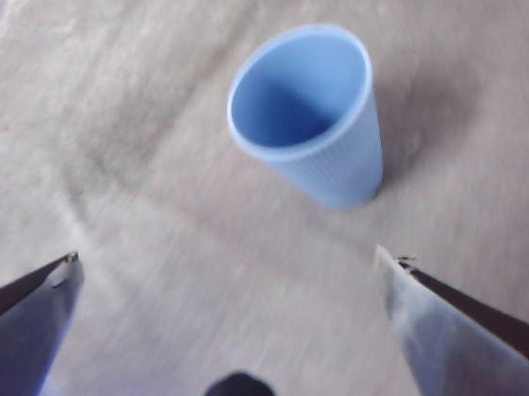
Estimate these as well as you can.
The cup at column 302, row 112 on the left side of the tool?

No

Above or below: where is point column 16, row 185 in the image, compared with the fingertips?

Point column 16, row 185 appears above the fingertips in the image.

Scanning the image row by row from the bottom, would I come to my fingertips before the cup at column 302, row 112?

Yes.

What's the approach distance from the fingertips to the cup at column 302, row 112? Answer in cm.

18.0cm or so.

